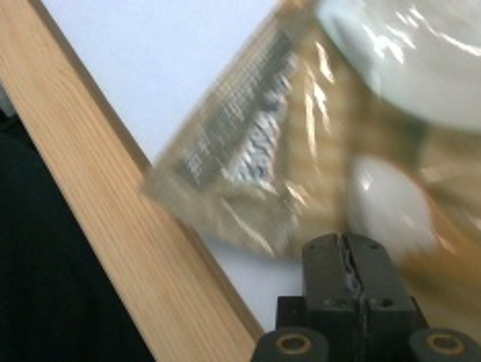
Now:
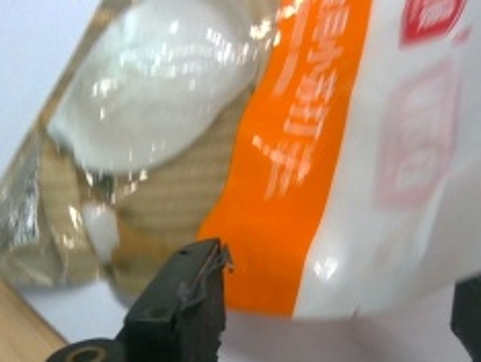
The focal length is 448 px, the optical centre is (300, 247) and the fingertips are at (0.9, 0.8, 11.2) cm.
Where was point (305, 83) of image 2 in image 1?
out of view
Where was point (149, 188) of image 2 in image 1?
out of view
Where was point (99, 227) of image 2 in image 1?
[389, 205]
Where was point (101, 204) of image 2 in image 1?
[396, 167]
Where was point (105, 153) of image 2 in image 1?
[429, 86]
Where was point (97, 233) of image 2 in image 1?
[382, 212]
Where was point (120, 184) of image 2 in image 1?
[441, 145]
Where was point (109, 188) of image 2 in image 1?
[419, 145]
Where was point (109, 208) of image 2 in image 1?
[412, 179]
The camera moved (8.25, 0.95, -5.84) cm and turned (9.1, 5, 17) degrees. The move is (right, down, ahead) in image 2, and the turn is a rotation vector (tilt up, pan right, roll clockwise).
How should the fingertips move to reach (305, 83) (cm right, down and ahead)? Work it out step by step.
Same point in image 1: out of view, so can't triangulate
Depth ~ 15.2 cm
Right of the camera = (x - centre x) * depth / focal length = (305 - 300) * 15.2 / 448 = 0.2 cm
Down from the camera = (y - centre y) * depth / focal length = (83 - 247) * 15.2 / 448 = -5.6 cm
From the fingertips = (right, down, depth) - fingertips = (0.2, -5.6, 15.2) - (0.9, 0.8, 11.2) = (-0.7, -6.4, 4.0) cm
Between the fingers? no
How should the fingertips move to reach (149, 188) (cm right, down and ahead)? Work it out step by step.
Same point in image 1: out of view, so can't triangulate
Depth ~ 16.3 cm
Right of the camera = (x - centre x) * depth / focal length = (149 - 300) * 16.3 / 448 = -5.5 cm
Down from the camera = (y - centre y) * depth / focal length = (188 - 247) * 16.3 / 448 = -2.1 cm
From the fingertips = (right, down, depth) - fingertips = (-5.5, -2.1, 16.3) - (0.9, 0.8, 11.2) = (-6.4, -2.9, 5.1) cm
Between the fingers? no
